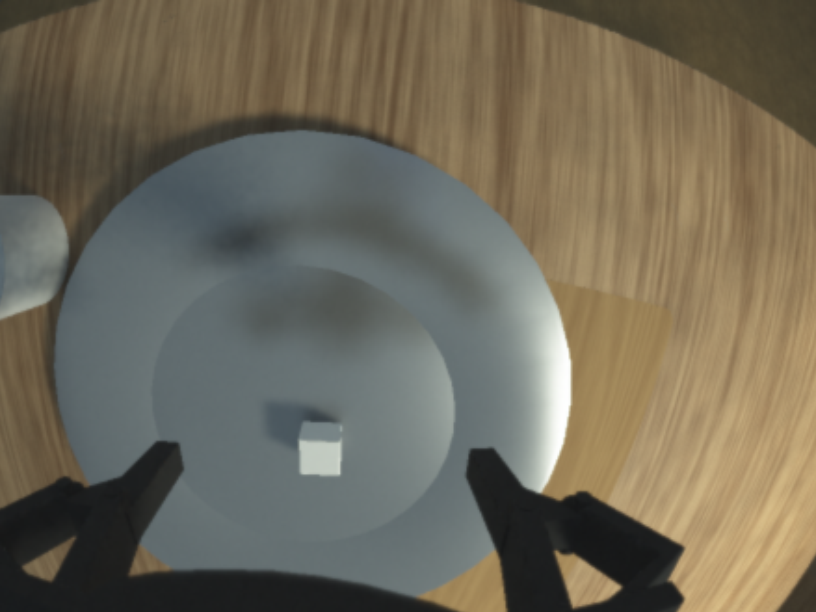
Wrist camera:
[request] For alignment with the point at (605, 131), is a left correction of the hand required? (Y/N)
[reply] N
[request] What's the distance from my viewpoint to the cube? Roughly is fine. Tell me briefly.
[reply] 17 centimetres, roughly.
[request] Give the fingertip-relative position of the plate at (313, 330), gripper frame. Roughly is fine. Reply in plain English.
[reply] Should be 1 centimetre to the left, 2 centimetres up and 7 centimetres forward.
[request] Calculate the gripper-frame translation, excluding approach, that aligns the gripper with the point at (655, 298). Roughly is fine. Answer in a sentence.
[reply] Move 16 centimetres to the right and 4 centimetres up to align with the point at (655, 298).
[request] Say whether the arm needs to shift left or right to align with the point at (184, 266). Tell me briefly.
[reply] left
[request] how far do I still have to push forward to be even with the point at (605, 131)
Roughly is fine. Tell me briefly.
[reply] That'd be 7 centimetres.
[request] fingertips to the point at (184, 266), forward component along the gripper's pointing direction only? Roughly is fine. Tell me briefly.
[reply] Close to 7 centimetres.
